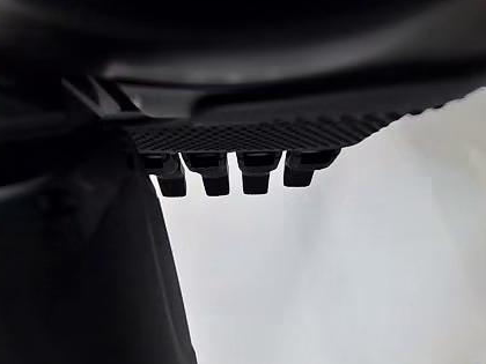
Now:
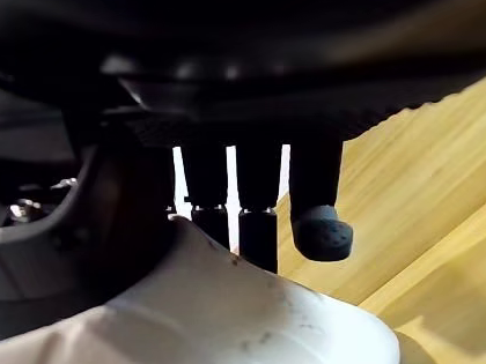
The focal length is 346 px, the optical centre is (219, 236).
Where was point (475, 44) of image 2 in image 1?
on the gripper
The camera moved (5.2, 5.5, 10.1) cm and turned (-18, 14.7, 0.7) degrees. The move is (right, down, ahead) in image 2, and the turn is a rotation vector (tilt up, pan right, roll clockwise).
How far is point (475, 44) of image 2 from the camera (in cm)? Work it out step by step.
In image 1: it moves with the camera, so can't triangulate
Depth: about 3.8 cm
